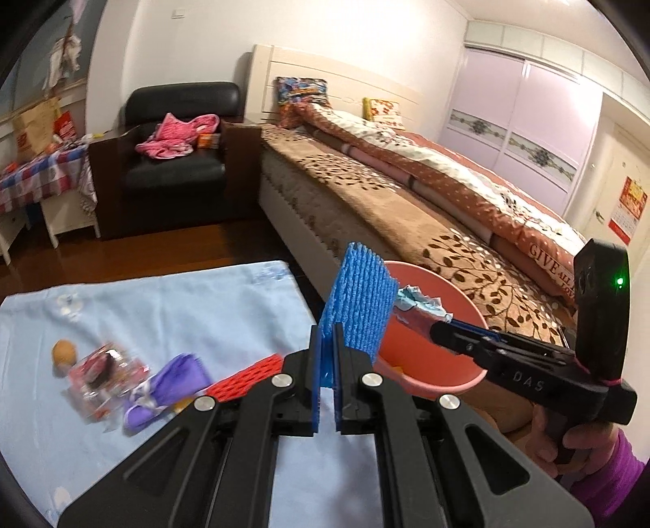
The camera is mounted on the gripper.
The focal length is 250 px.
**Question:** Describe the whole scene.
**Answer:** A bedroom is seen past black gripper jaws holding a textured blue item over a light blue cloth with small wrappers and other objects on it. A hand in a purple sleeve holds another black gripper by a pinkish-orange bin, with a crumpled wrapper at its tip. Behind are a bed with brown patterned bedding, a black armchair and a pale purple wardrobe.

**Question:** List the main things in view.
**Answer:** A bed, an armchair, a wardrobe, a bin, two black grippers, a light blue cloth, and some wrappers and small items are in view.

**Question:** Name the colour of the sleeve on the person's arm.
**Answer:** Purple

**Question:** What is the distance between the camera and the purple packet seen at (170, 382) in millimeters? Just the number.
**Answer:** 165

